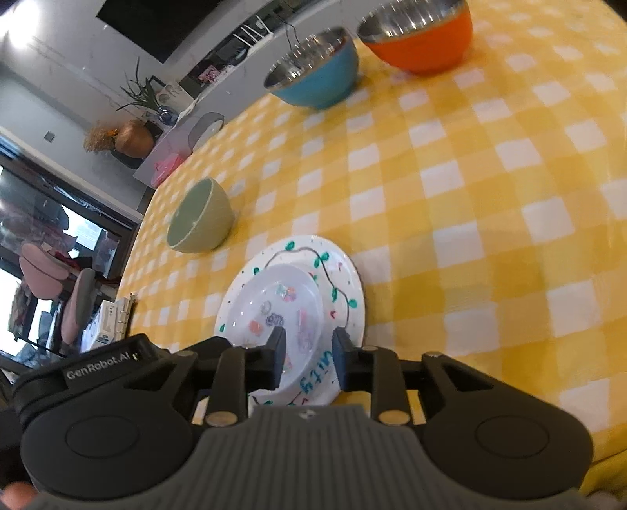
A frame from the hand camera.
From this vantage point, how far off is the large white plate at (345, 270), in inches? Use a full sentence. The depth of the large white plate at (345, 270) is 7.4 in.
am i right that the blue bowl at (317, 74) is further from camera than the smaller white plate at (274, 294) yes
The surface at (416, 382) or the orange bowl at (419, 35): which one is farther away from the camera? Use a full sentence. Between the surface at (416, 382) and the orange bowl at (419, 35), the greater distance from the camera belongs to the orange bowl at (419, 35).
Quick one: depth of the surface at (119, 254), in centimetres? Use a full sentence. The surface at (119, 254) sits 215.0 cm from the camera.
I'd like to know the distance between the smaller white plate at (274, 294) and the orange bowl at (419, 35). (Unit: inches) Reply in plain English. Straight-line distance, the smaller white plate at (274, 294) to the orange bowl at (419, 35): 9.9 in.
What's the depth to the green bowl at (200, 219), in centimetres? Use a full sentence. The green bowl at (200, 219) is at a depth of 28.6 cm.
